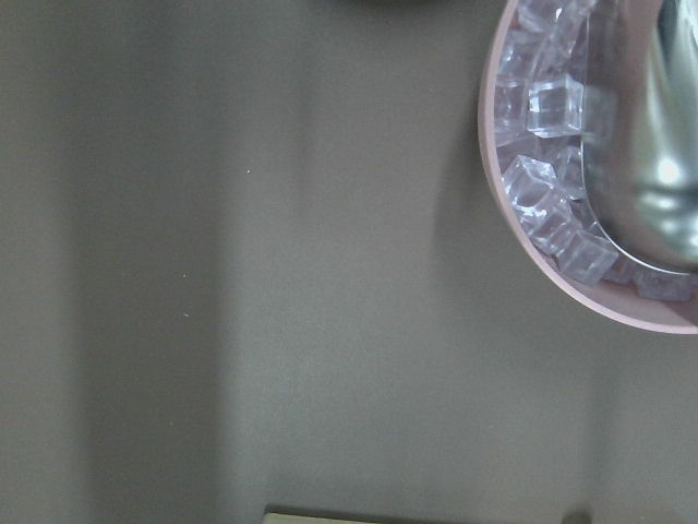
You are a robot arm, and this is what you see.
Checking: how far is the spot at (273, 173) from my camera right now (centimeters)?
29.9 centimeters
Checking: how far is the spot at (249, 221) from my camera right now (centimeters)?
30.4 centimeters
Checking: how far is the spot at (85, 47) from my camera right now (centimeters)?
28.1 centimeters
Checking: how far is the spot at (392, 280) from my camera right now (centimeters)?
31.5 centimeters
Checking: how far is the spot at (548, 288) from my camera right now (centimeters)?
32.0 centimeters
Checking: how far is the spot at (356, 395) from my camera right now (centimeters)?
33.0 centimeters
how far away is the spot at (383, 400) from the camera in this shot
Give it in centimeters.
33.1 centimeters
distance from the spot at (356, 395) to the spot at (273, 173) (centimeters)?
15.2 centimeters
